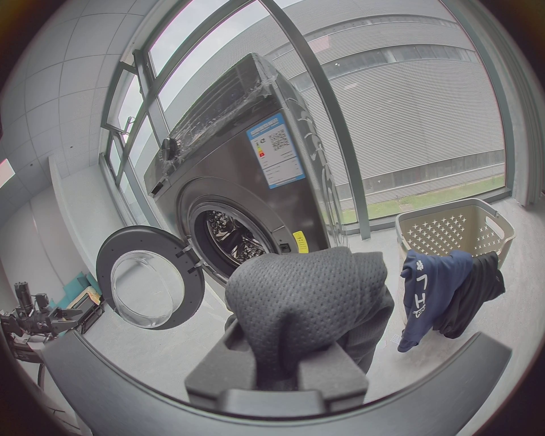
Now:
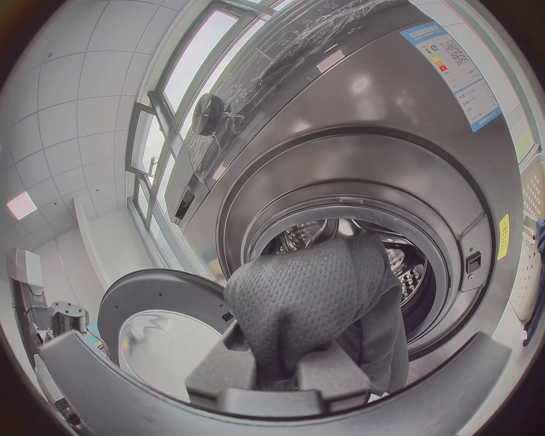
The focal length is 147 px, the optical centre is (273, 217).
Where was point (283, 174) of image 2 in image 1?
[200, 188]
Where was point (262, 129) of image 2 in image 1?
[191, 168]
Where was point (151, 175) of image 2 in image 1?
[126, 133]
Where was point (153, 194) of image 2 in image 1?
[126, 152]
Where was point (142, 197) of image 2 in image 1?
[114, 153]
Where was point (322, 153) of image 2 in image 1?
[212, 185]
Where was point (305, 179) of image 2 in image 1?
[208, 193]
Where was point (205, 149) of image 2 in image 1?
[168, 166]
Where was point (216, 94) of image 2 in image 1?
[172, 137]
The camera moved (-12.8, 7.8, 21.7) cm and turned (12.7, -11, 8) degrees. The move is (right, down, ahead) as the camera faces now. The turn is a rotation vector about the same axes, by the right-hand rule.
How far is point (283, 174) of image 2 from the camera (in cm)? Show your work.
In image 1: (200, 188)
Lens distortion: small
Corrected for the turn = (200, 188) rotated by (-12.7, 11, -8) degrees = (232, 229)
Parallax in y = 229 - 174 = 55 px
Pixels from centre = 229 - 217 = 12 px
Depth = (focal length · move down - pixels from centre · move ahead) / parallax = (147 · 7.8 - 12 · 21.7) / 55 = (1146.6 - 260.4) / 55 = 886.2 / 55 = 16.1 cm
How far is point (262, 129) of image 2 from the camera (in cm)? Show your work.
In image 1: (191, 168)
Lens distortion: too large to triangulate
Estimated depth ≈ 14.6 cm
